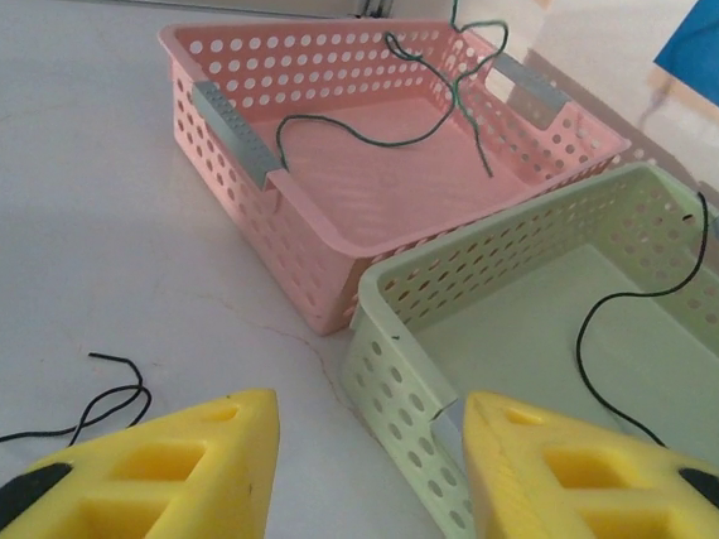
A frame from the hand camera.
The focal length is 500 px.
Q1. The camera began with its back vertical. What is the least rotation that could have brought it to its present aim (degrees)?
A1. 46°

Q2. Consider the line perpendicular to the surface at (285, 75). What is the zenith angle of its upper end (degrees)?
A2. 86°

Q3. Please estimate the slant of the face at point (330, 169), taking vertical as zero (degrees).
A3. 90°

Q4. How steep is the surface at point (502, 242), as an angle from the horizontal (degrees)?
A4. 86°

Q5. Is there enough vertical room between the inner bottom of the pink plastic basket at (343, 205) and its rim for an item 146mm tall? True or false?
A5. False

